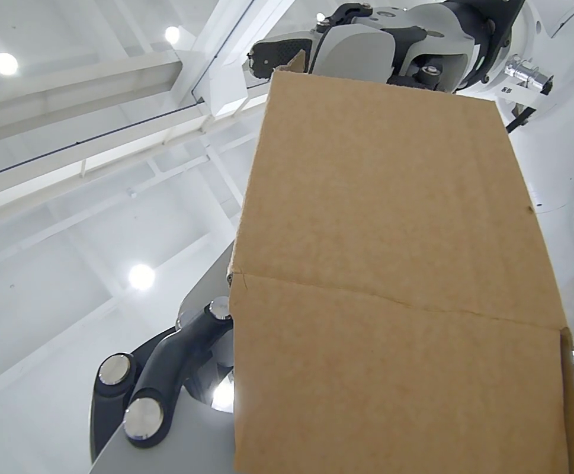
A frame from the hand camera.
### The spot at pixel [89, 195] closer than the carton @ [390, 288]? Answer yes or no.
no

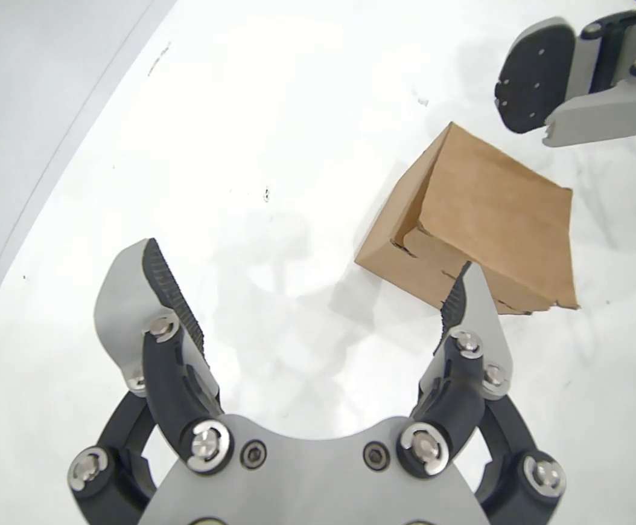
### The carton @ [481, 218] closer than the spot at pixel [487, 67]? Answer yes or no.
yes

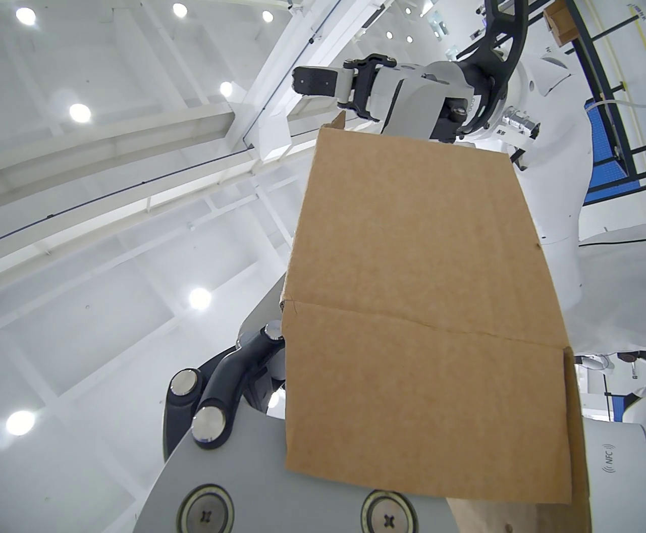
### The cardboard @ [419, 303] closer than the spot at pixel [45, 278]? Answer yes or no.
yes

